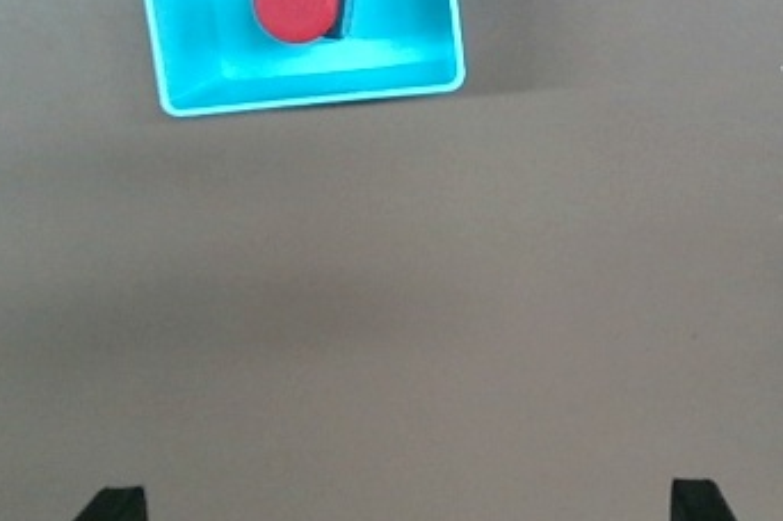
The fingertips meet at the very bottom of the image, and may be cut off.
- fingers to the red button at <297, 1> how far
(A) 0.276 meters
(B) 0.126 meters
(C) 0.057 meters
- A
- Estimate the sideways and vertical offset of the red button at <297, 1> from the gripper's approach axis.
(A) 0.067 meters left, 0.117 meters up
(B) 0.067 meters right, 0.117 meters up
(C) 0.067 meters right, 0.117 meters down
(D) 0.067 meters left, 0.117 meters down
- A
